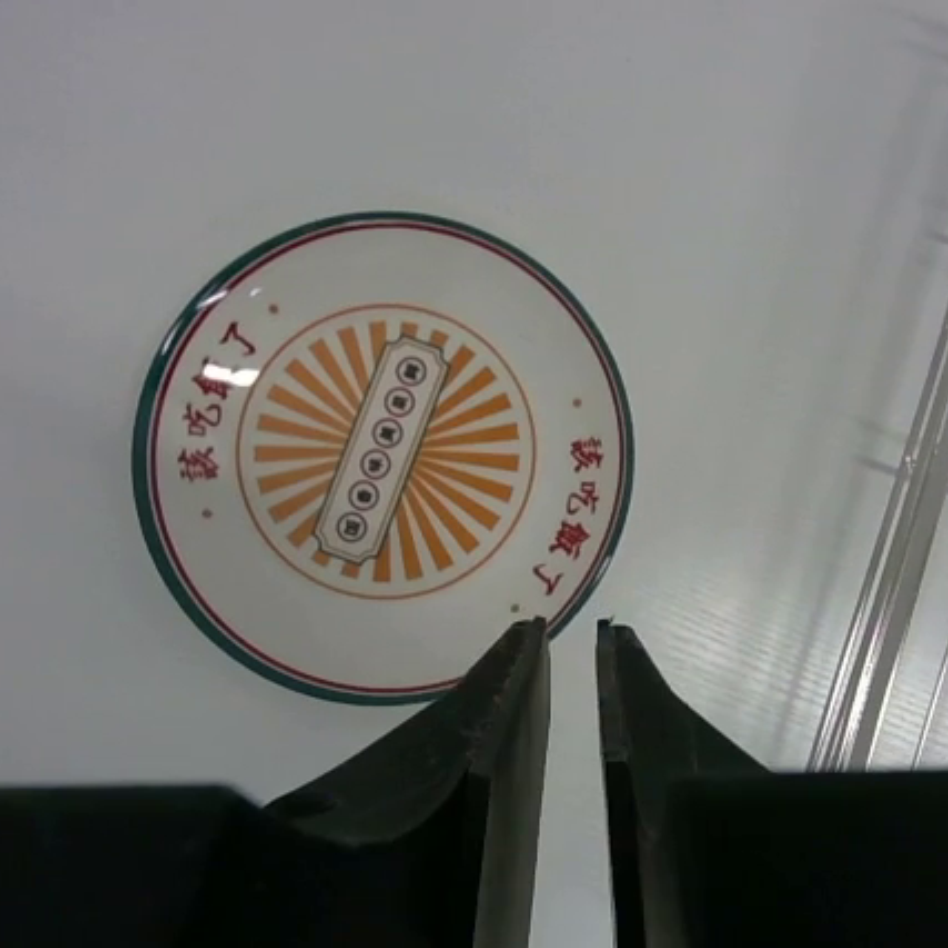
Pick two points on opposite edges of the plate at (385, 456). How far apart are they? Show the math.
Real size ≈ 20.0 cm
Edge pixels: (161, 569), (599, 335)
Apparent size = √((599 - 161)² + (569 - 335)²) = 497 px
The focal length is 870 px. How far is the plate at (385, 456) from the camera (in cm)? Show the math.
Distance from the camera = focal length × real size / apparent size = 870 × 20.0 / 497 = 35.0 cm
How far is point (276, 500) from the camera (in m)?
0.36
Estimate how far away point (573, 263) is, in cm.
37.6
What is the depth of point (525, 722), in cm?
11.9
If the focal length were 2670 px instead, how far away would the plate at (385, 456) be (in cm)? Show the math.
Distance from the camera = focal length × real size / apparent size = 2670 × 20.0 / 497 = 107.4 cm
